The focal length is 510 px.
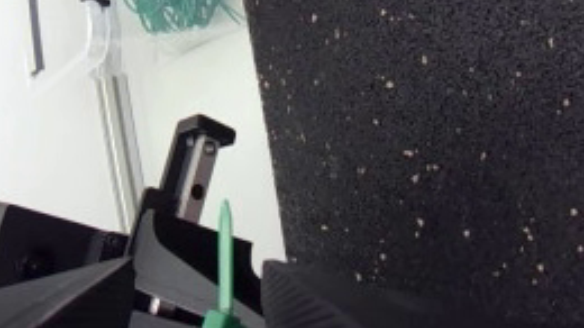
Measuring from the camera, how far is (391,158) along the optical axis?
0.372 metres

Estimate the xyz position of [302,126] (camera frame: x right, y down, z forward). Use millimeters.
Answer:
(9, -32, 442)

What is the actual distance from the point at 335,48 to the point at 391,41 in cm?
5.7

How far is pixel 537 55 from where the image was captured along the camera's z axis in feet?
0.885

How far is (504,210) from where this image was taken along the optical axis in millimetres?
306

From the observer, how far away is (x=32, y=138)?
69.4 cm

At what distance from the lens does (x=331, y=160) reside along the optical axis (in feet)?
1.385

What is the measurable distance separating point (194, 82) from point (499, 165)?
39.1cm

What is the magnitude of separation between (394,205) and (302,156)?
10.6 centimetres

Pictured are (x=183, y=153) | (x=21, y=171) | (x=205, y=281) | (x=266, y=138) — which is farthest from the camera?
(x=21, y=171)

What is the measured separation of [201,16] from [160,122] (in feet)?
0.799

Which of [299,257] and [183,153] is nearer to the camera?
[183,153]

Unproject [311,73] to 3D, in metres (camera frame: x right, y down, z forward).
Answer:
(0.017, -0.075, 0.420)

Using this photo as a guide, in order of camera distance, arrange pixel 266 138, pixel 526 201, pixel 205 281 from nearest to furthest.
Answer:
1. pixel 205 281
2. pixel 526 201
3. pixel 266 138

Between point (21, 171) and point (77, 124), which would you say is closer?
point (21, 171)

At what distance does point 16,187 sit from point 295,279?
71.7 cm

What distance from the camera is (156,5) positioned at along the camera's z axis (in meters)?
0.465

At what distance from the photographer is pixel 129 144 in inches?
29.62

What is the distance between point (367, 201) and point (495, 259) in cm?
11.7

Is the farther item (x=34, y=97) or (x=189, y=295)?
(x=34, y=97)

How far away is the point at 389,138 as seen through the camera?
0.370 meters

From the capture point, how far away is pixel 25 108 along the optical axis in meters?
0.687

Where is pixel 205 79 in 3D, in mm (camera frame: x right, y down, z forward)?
(-98, -96, 571)
